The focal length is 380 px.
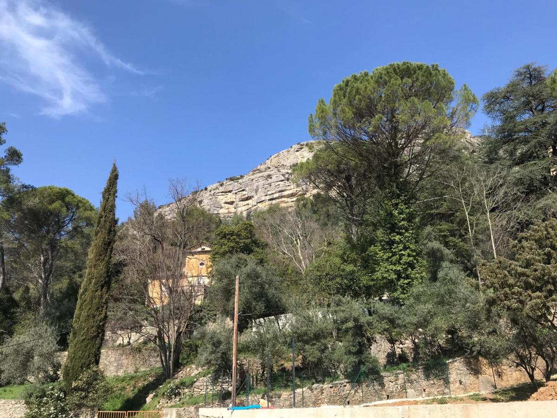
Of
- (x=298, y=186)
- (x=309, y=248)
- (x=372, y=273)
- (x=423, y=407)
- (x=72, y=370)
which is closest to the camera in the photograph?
(x=423, y=407)

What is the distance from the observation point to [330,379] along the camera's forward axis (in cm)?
1580

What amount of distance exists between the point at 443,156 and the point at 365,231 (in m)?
5.99

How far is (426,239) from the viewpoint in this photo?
24719mm

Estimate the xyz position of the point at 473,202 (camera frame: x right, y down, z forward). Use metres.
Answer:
(12.17, -0.39, 23.70)

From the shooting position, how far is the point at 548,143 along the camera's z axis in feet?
80.5

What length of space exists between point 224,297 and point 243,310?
6.22ft

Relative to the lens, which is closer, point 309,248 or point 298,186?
point 298,186

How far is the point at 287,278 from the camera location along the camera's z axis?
27.2m

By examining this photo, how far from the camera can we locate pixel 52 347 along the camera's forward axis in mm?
21609

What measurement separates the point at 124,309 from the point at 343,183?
16.1 meters

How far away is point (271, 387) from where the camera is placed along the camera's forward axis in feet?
54.9

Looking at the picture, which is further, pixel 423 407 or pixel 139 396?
pixel 139 396

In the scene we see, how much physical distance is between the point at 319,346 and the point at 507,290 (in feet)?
26.7

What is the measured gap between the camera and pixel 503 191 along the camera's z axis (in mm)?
21594

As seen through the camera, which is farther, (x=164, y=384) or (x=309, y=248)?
(x=309, y=248)

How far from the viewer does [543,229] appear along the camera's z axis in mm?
11438

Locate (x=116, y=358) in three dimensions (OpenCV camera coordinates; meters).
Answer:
(-10.51, 9.67, 24.56)

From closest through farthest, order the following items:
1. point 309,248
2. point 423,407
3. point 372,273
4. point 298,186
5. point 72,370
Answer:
point 423,407 < point 72,370 < point 372,273 < point 298,186 < point 309,248

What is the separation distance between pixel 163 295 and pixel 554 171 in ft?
85.2

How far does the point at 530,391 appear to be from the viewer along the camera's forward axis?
11.8m

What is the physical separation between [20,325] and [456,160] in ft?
109

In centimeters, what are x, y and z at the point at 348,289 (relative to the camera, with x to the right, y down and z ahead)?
(384, 440, 2072)
